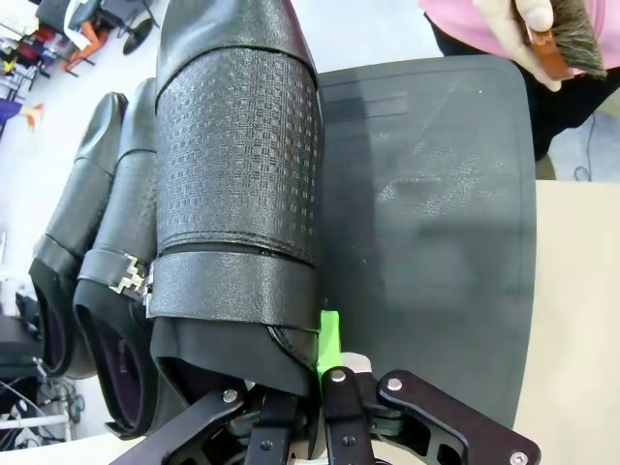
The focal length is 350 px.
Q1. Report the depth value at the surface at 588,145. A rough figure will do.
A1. It's 89 centimetres away.

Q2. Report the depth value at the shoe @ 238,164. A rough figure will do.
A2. It's 11 centimetres away.

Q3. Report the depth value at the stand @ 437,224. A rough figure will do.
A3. It's 20 centimetres away.

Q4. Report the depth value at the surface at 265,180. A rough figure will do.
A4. It's 11 centimetres away.

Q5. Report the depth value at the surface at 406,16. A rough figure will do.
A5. It's 131 centimetres away.

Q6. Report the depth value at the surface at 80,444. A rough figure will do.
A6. It's 122 centimetres away.

